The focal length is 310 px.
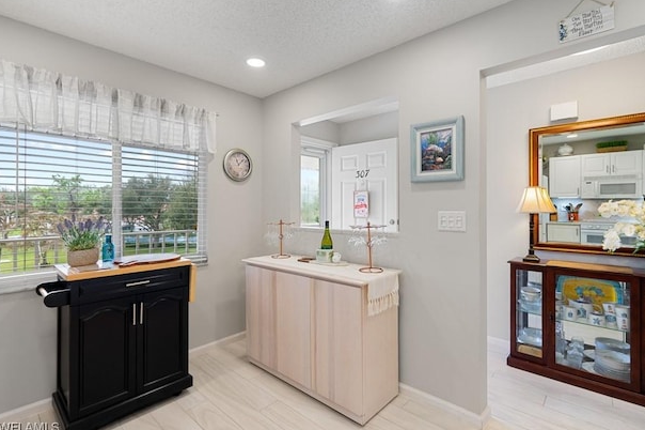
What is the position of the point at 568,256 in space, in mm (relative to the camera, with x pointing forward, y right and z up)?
(2695, 2142, -356)

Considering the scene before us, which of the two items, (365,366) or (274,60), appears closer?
(365,366)

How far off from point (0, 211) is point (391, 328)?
105 inches

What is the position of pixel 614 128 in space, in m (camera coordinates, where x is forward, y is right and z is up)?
(2.46, 2.33, 0.69)

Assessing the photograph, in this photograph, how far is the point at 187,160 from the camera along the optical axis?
2.93 meters

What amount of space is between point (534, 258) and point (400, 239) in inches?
50.3

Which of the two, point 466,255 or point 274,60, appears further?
point 274,60

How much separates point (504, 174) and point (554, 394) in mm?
1859

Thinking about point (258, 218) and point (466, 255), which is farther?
point (258, 218)

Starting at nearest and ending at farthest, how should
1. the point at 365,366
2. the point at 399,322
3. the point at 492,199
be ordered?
1. the point at 365,366
2. the point at 399,322
3. the point at 492,199

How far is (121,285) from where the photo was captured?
80.6 inches

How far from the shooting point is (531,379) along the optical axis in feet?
8.11

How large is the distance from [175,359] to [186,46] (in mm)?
2300

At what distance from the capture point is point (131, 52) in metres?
2.46

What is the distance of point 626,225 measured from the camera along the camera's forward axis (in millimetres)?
2177

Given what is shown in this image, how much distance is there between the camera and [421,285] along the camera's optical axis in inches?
86.2

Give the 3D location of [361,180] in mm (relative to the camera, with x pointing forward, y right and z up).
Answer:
(3893, 489, 433)

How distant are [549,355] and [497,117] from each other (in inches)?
85.2

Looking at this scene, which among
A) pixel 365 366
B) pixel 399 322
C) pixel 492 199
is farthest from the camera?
pixel 492 199

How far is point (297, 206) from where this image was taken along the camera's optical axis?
3204 mm

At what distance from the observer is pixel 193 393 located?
2.33 metres

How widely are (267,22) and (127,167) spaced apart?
1.59m

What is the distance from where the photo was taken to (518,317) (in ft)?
8.82
